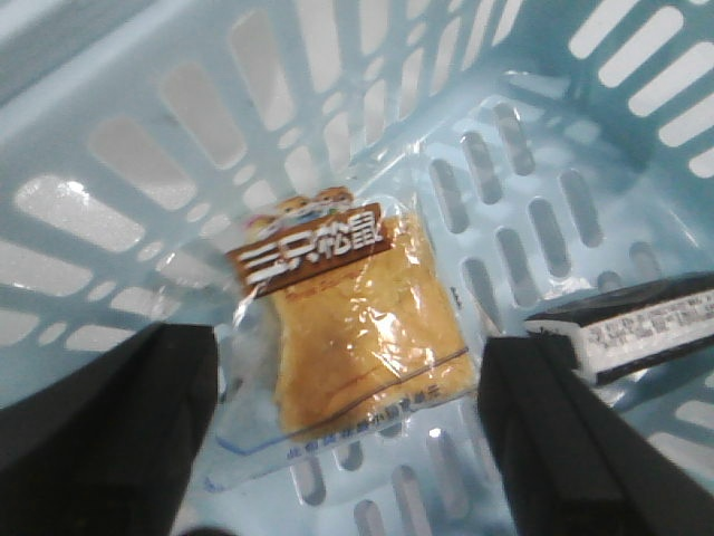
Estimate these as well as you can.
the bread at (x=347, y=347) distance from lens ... 20.4 cm
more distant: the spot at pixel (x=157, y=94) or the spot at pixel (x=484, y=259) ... the spot at pixel (x=484, y=259)
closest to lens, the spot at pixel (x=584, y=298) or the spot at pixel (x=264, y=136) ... the spot at pixel (x=264, y=136)
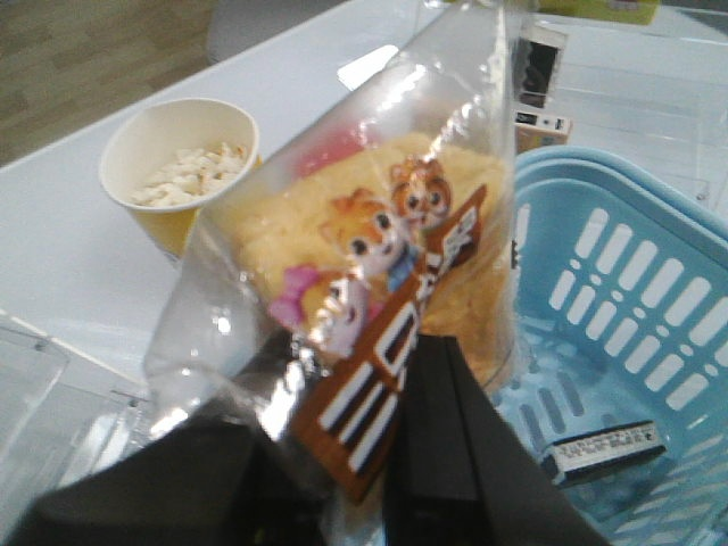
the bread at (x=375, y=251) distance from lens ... 9.5 cm
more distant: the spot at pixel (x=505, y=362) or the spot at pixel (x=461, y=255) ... the spot at pixel (x=505, y=362)
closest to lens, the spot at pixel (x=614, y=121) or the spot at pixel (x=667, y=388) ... the spot at pixel (x=667, y=388)
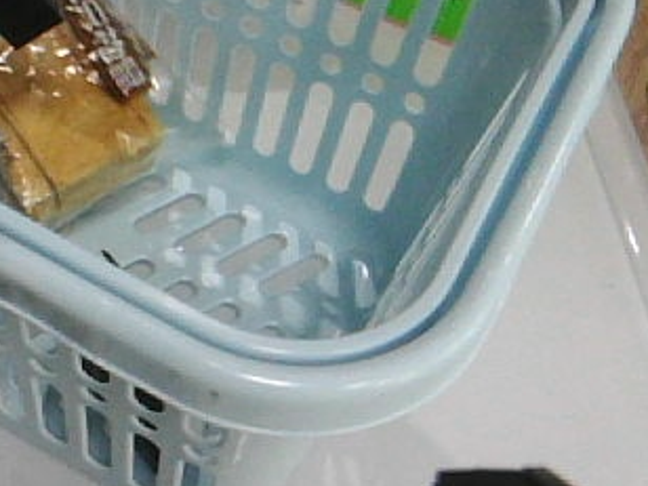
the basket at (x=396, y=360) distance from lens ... 24.2 cm
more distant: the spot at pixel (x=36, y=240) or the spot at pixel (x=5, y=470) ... the spot at pixel (x=5, y=470)
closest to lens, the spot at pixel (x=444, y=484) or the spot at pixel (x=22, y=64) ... the spot at pixel (x=444, y=484)
